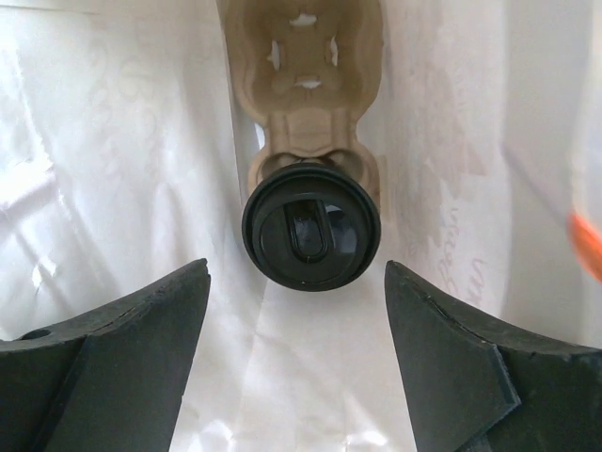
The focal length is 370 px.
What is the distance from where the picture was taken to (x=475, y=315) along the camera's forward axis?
8.8 centimetres

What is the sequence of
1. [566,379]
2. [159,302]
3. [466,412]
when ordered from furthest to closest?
[159,302] → [466,412] → [566,379]

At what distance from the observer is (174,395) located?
0.11 meters

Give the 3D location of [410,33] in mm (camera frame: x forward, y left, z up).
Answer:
(259, -72, 135)

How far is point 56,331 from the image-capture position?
7.9 centimetres

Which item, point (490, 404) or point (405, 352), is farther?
point (405, 352)

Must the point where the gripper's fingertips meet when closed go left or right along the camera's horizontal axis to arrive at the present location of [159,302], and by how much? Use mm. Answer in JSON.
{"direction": "left", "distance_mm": 36}

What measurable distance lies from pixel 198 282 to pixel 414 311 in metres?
0.08

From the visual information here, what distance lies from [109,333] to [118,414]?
0.063ft

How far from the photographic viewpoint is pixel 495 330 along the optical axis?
0.08m

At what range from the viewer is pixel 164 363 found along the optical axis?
0.344 feet

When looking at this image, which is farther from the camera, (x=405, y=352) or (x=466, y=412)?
(x=405, y=352)

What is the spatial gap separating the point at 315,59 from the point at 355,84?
0.132 ft

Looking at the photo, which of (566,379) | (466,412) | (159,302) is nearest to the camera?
(566,379)

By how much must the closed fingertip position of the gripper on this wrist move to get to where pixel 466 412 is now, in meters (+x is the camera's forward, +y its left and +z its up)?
(-0.077, -0.036, -0.018)

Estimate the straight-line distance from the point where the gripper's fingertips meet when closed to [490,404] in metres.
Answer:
0.10

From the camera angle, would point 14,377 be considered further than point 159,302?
No

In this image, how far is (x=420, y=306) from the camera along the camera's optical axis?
100 mm

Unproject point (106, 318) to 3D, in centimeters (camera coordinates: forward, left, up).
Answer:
(8.7, 4.8, -2.2)

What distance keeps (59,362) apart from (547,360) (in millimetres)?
75

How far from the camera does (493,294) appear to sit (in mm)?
217

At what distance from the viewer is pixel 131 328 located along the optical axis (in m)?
0.09

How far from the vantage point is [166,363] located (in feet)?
0.35

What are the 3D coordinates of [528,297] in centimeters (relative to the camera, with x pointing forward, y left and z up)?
(20.1, -12.1, -4.0)
